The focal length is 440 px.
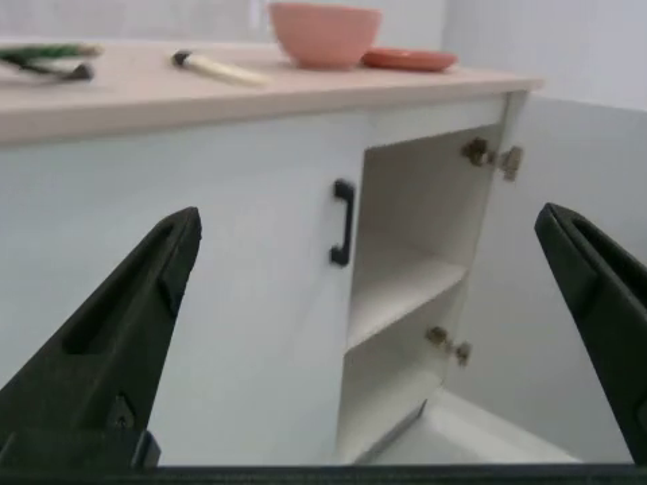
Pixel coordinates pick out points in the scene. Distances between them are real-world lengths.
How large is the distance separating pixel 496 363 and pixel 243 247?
27.18 inches

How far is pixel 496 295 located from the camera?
0.854 metres

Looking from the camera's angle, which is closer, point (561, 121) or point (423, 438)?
point (561, 121)

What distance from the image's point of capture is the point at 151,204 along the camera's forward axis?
341 millimetres

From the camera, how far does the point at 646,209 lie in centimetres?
66.8

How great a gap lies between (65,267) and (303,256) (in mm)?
237

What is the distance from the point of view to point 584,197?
2.343 feet

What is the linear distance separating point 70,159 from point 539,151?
2.290ft

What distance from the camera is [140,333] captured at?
92 mm

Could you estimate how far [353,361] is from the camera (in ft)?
3.296

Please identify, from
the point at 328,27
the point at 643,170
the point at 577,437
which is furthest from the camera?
the point at 577,437

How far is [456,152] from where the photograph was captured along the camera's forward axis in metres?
0.819

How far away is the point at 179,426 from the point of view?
0.445m

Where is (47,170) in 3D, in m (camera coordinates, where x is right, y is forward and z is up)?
(-0.173, 0.284, 0.045)

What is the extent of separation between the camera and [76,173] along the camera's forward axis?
295 mm

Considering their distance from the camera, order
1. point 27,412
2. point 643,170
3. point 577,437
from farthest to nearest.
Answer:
point 577,437
point 643,170
point 27,412

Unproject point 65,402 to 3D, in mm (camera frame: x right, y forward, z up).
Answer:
(-41, 72, -26)

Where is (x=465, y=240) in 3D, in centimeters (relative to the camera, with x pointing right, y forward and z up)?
(28.2, 86.1, 0.4)

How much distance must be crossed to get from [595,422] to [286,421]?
62.8 cm

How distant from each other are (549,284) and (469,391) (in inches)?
12.51

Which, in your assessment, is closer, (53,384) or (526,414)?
(53,384)

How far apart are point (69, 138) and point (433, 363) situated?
88.7 cm

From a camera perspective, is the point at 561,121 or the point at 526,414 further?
the point at 526,414
